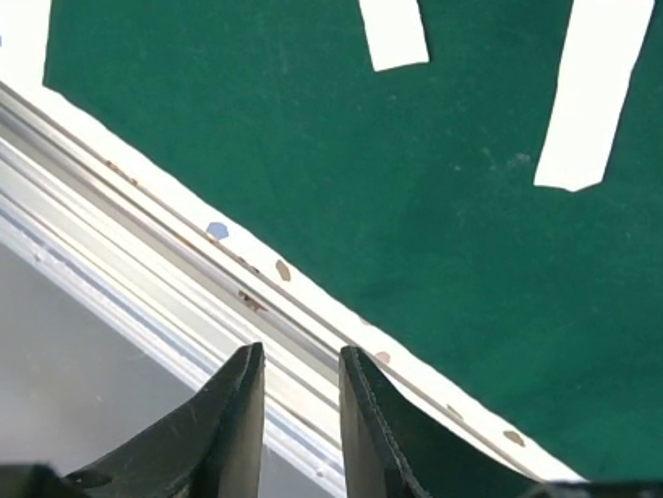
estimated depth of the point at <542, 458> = 32.4 centimeters
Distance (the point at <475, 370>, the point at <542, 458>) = 6.2 centimeters
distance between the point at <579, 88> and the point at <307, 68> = 10.8 centimeters
